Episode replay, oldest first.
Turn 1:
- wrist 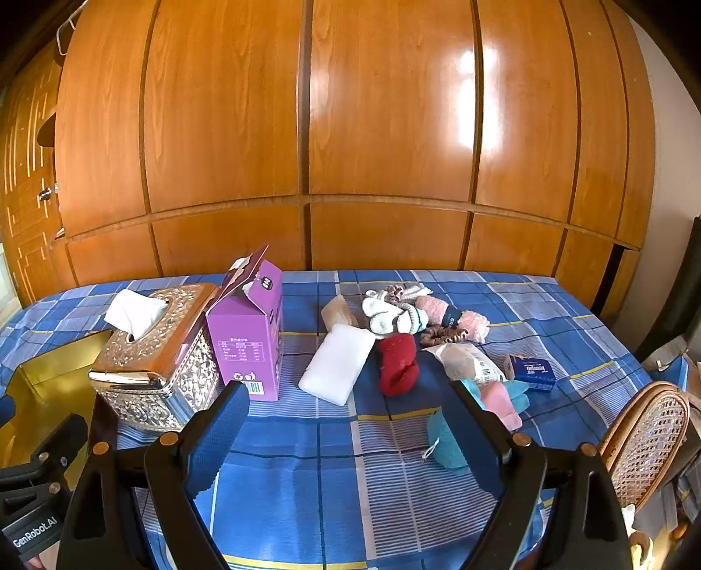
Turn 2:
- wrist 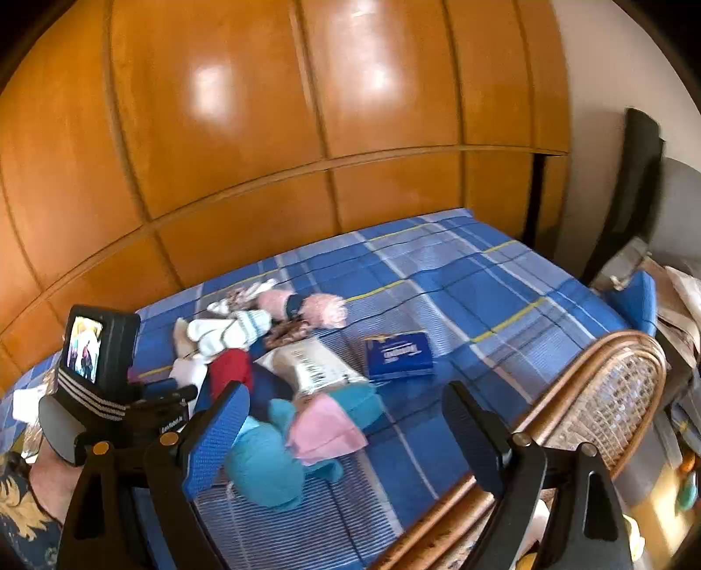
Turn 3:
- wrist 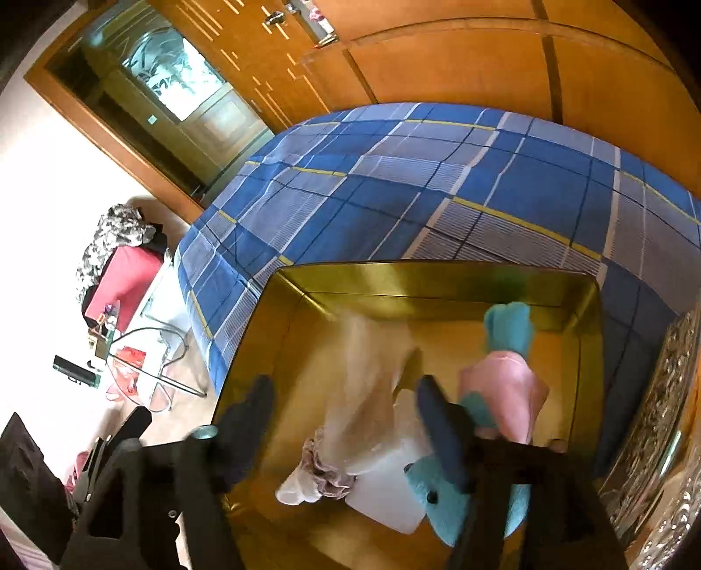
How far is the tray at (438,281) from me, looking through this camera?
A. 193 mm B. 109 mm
A. 193 mm
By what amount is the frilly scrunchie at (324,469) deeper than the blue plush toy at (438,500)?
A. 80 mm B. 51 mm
B. 51 mm
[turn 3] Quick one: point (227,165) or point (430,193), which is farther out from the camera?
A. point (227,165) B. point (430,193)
A. point (227,165)
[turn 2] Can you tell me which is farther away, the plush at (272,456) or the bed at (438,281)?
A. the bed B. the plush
A. the bed
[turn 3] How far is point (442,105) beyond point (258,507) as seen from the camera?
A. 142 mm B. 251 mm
A. 142 mm
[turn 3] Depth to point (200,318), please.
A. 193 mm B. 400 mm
B. 400 mm
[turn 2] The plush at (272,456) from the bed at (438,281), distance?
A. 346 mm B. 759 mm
A. 346 mm
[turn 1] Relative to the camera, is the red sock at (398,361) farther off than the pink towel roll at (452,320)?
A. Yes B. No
B. No
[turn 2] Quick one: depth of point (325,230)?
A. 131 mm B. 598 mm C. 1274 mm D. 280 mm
B. 598 mm
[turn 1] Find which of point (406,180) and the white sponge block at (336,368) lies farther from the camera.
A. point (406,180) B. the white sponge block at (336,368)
A. point (406,180)
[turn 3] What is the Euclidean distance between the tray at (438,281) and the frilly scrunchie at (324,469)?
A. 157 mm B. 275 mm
A. 157 mm
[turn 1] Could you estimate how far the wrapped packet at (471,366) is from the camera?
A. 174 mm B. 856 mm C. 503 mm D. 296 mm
D. 296 mm
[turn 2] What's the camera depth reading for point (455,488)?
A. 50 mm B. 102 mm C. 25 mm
B. 102 mm
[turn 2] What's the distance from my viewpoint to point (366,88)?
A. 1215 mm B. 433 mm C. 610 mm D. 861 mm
B. 433 mm
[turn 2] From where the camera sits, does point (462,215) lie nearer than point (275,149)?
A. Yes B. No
B. No
